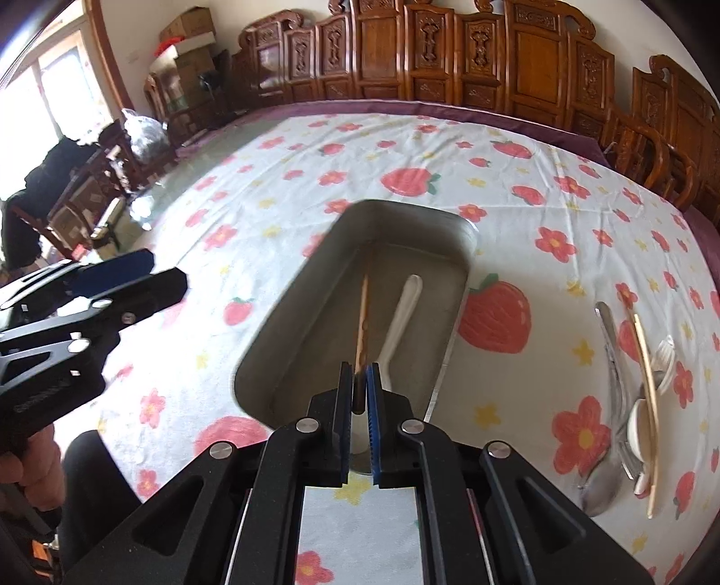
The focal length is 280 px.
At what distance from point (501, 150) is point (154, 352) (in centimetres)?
60.4

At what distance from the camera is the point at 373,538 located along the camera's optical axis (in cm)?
13.6

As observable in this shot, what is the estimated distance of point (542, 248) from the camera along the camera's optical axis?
0.835 feet

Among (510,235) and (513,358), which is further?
(510,235)

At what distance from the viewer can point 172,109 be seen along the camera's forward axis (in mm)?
1132

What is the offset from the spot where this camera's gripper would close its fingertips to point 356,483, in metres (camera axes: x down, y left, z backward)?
(0.087, 0.003, -0.032)

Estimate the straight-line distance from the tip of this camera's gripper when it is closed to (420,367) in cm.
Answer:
8.9

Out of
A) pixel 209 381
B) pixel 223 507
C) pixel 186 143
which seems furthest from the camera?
pixel 186 143

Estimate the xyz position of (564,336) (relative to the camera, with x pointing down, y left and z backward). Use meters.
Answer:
(0.029, -0.183, -0.195)

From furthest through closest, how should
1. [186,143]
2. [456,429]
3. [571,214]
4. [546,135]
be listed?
[186,143]
[546,135]
[571,214]
[456,429]

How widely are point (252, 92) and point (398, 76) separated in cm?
98.1

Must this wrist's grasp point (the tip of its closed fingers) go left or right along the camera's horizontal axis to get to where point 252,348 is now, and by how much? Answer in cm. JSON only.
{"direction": "left", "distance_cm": 7.2}

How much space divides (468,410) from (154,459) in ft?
0.93

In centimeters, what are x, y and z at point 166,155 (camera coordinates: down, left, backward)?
(-92.2, 119.6, -123.9)

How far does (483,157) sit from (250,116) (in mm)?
1463

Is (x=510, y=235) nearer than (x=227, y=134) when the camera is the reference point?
Yes

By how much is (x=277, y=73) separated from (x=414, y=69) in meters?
0.82

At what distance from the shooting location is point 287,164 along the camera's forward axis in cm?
44.5

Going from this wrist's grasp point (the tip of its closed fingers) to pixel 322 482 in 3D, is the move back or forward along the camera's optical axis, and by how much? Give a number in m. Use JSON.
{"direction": "back", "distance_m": 0.064}

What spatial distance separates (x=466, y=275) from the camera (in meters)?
0.24

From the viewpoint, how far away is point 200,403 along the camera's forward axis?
0.21 metres

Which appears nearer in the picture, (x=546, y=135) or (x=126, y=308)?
(x=126, y=308)

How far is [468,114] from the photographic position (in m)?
0.80

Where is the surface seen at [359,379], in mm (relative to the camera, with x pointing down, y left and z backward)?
(32, 0, -114)

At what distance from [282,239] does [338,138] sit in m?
0.31

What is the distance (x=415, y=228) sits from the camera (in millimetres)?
252

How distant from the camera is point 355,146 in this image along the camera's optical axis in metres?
0.45
